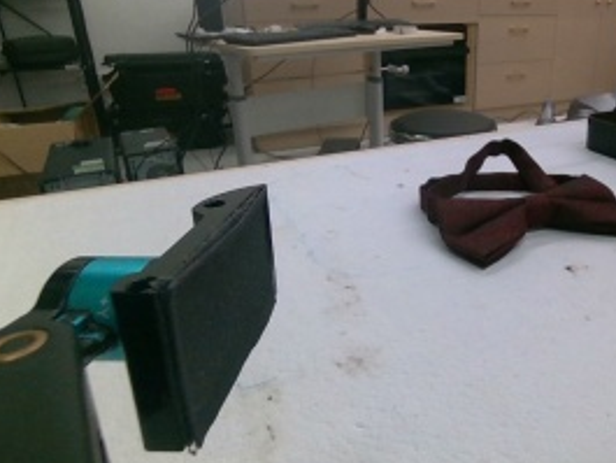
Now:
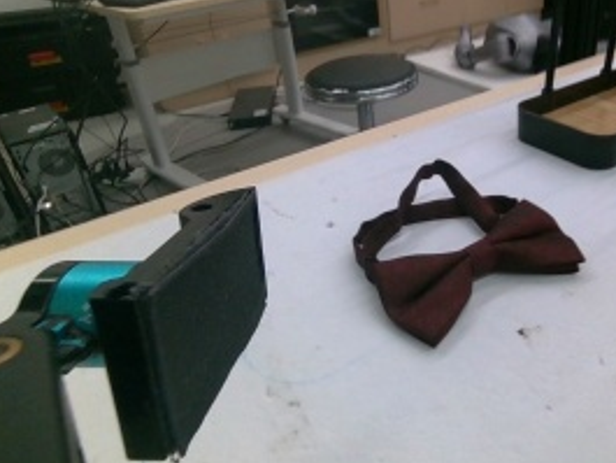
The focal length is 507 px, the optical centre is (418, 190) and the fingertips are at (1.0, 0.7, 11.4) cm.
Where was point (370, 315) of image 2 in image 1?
[429, 243]
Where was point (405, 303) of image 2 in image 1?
[462, 233]
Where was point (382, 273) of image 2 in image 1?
[442, 207]
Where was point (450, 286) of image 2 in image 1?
[504, 222]
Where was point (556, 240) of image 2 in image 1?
[612, 206]
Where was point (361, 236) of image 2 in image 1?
[427, 186]
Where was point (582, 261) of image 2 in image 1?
out of view
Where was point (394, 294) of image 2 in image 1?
[451, 224]
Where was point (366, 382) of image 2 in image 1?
[417, 283]
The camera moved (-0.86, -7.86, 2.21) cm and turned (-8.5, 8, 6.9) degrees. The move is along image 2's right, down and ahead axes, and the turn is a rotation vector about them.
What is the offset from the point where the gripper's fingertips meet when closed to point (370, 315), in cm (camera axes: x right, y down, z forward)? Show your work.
Match in image 1: (429, 243)
Lens distortion: small
With the camera's turn undone = (429, 243) rotated by (8.5, -8, -6.9) degrees = (360, 170)
Parallax in y = 170 − 315 = -145 px
Pixels from centre = 170 − 190 = -20 px
Depth = (focal length × move down − pixels from centre × move ahead) ÷ parallax = (507 × (-7.86) − (-20) × 2.21) ÷ (-145) = (-3985.02 − (-44.2)) ÷ (-145) = -3940.82 ÷ (-145) = 27.2 cm
Right of the camera = (x − centre x) × depth ÷ focal length = (370 − 418) × 27.2 ÷ 507 = -2.6 cm
Down from the camera = (y − centre y) × depth ÷ focal length = (315 − 190) × 27.2 ÷ 507 = 6.7 cm
Offset = (right, down, depth) − fingertips = (-2.6, 6.7, 27.2) − (1.0, 0.7, 11.4) = (-3.6, 6.0, 15.8) cm
Between the fingers? no
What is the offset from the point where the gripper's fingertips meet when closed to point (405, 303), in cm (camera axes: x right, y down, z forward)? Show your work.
Match in image 1: (462, 233)
Lens distortion: small
With the camera's turn undone = (462, 233) rotated by (8.5, -8, -6.9) degrees = (391, 156)
Parallax in y = 156 − 303 = -147 px
Pixels from centre = 156 − 190 = -34 px
Depth = (focal length × move down − pixels from centre × move ahead) ÷ parallax = (507 × (-7.86) − (-34) × 2.21) ÷ (-147) = (-3985.02 − (-75.14)) ÷ (-147) = -3909.88 ÷ (-147) = 26.6 cm
Right of the camera = (x − centre x) × depth ÷ focal length = (405 − 418) × 26.6 ÷ 507 = -0.7 cm
Down from the camera = (y − centre y) × depth ÷ focal length = (303 − 190) × 26.6 ÷ 507 = 5.9 cm
Offset = (right, down, depth) − fingertips = (-0.7, 5.9, 26.6) − (1.0, 0.7, 11.4) = (-1.7, 5.2, 15.2) cm
Between the fingers? no
